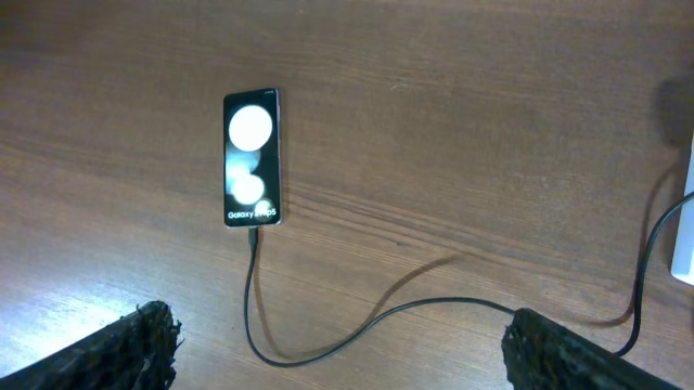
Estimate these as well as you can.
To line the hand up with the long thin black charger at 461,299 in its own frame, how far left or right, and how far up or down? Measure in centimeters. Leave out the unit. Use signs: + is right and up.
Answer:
[11.7, -17.2]
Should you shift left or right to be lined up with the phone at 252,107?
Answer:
left
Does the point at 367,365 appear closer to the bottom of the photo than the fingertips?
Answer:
yes
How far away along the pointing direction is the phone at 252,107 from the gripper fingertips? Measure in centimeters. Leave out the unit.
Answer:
35.8
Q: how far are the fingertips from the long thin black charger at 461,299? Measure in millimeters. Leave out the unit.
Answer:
293
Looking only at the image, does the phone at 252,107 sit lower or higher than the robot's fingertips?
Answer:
higher
